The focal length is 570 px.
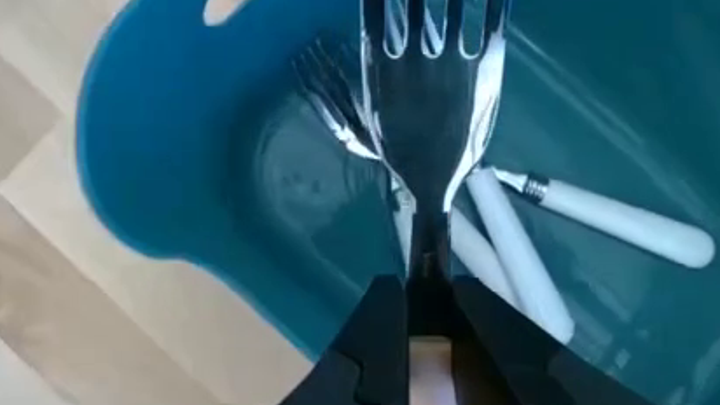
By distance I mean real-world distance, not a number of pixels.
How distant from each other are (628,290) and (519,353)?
0.219 m

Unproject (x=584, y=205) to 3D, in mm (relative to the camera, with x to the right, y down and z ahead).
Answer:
(103, 1, 262)

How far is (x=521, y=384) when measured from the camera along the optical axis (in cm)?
6.6

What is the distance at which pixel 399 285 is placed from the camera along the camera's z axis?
0.102 m

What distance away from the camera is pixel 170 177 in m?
0.194

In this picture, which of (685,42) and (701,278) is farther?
(701,278)

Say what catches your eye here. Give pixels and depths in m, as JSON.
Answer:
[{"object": "fork", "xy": [432, 102], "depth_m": 0.099}]

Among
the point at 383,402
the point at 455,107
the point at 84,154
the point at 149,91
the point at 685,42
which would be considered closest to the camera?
the point at 383,402

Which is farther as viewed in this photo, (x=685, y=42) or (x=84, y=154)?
(x=685, y=42)

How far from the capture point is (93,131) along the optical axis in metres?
0.150

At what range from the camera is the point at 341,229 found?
26.6 cm

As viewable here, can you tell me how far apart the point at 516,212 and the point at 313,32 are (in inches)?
4.83

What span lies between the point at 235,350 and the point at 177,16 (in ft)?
0.510

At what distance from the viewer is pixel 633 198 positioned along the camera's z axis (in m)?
0.268

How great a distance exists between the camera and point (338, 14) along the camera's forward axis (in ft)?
0.823

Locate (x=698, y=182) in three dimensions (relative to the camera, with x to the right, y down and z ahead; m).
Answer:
(0.157, -0.009, 0.263)

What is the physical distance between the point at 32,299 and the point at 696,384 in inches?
12.23

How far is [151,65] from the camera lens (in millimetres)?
170
